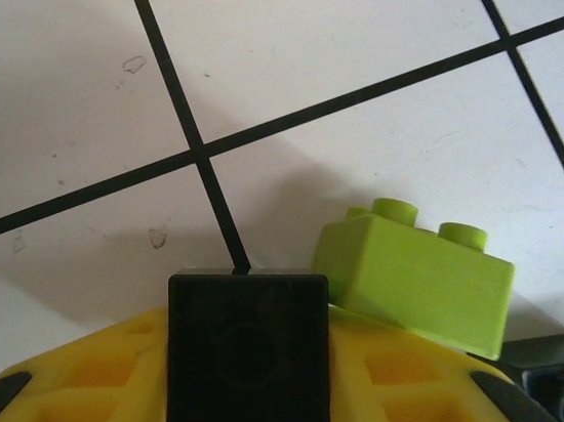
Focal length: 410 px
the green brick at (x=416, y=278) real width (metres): 0.020
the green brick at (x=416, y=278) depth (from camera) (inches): 3.1
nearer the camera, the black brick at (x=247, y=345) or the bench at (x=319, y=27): black brick
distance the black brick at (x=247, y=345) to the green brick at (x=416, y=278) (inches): 1.4
